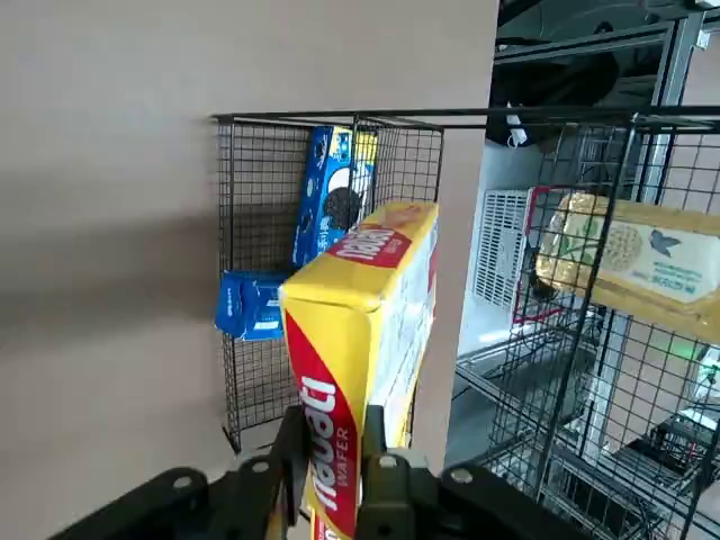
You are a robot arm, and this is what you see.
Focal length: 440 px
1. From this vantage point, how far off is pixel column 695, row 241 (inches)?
Approximately 7.8 inches.
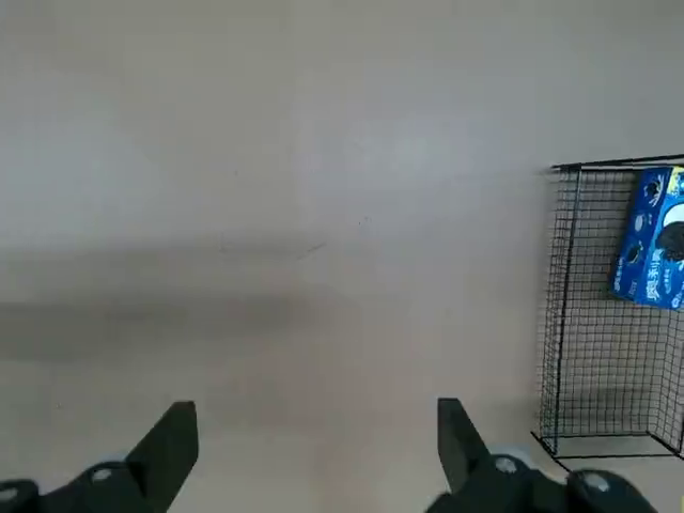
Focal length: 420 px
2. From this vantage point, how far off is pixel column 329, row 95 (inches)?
Approximately 21.2 inches.
